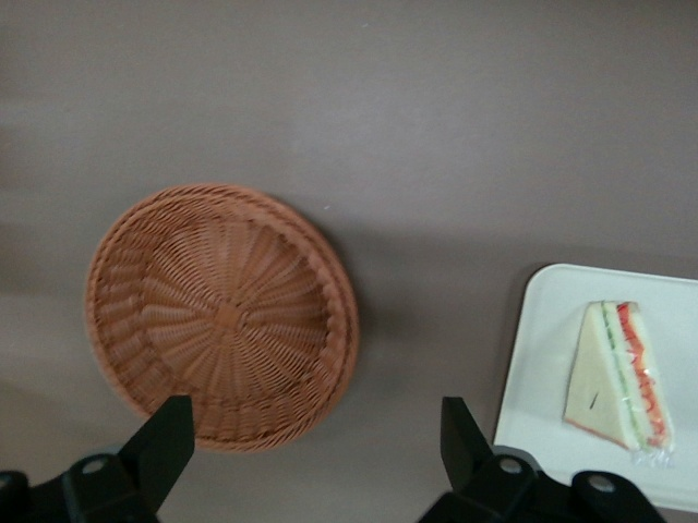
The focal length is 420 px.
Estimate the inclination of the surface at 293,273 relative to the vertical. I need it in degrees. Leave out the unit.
88
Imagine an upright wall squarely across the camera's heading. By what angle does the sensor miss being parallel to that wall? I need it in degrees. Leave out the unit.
77
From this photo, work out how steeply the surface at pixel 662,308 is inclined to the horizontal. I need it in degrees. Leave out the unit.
1
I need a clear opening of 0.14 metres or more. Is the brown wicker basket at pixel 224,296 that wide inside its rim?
yes
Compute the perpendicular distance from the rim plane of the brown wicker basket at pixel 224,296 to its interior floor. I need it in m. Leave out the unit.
0.04
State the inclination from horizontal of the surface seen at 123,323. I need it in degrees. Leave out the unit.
56
